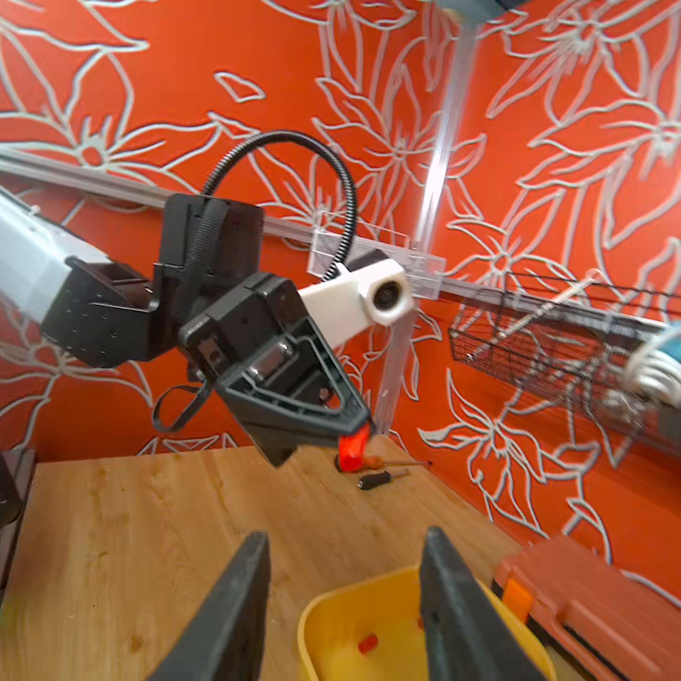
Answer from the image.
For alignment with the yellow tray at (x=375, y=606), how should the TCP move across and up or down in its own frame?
right: 31 mm and down: 370 mm
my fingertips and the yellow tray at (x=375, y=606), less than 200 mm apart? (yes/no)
no
